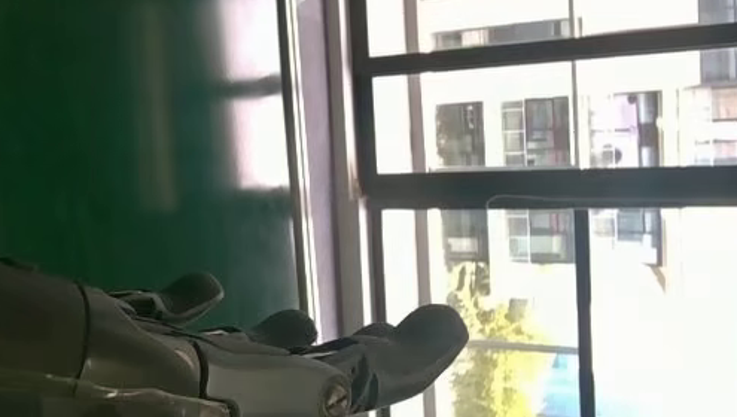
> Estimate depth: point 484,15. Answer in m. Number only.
2.57
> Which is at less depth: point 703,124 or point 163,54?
point 163,54
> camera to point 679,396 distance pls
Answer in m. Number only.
2.53
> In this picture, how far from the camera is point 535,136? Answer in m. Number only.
2.58
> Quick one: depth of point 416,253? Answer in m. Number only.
2.80
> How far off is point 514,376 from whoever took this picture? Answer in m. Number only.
2.76
